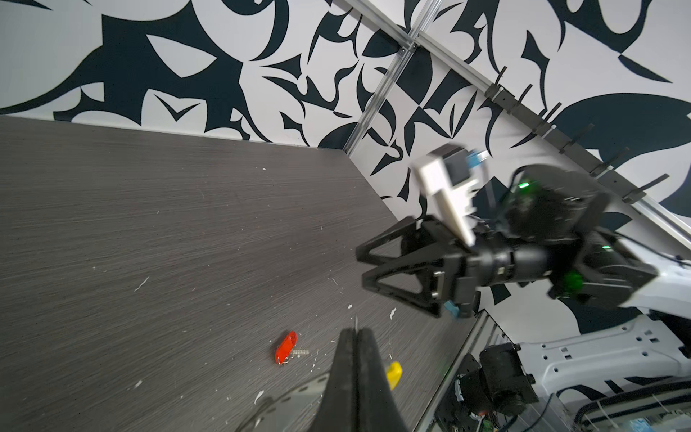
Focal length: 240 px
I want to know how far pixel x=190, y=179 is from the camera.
48.9 centimeters
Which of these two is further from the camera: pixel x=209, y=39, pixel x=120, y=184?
pixel x=209, y=39
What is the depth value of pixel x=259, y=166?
63.4 centimeters
